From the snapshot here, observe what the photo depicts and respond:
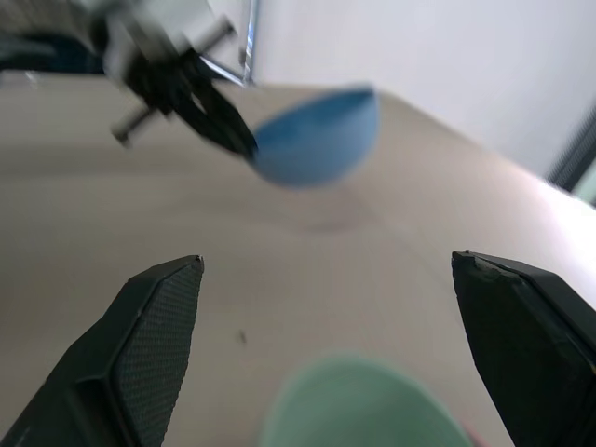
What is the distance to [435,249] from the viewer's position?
407 millimetres

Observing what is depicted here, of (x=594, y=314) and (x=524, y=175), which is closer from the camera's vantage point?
(x=594, y=314)

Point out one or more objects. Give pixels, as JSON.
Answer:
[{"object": "green bowl", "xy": [363, 410]}, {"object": "blue bowl", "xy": [318, 139]}]

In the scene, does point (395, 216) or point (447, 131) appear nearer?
point (395, 216)

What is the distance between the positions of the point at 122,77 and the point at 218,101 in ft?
0.24

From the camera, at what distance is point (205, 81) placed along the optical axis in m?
0.28

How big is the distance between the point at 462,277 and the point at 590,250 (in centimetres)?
52.5

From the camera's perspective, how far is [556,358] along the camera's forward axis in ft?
0.20

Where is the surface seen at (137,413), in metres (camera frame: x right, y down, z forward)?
(-0.027, 0.033, 0.063)

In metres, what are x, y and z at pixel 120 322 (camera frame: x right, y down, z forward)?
(-0.031, 0.018, 0.065)

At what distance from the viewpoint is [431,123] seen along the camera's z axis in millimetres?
786

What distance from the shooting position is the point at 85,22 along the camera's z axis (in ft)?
0.83

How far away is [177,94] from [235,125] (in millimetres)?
49

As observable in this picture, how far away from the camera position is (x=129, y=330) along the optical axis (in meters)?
0.06

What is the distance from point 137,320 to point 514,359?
0.07 m

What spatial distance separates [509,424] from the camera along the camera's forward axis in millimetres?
74

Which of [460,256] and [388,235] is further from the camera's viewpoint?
[388,235]

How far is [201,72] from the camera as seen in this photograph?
27.8 centimetres
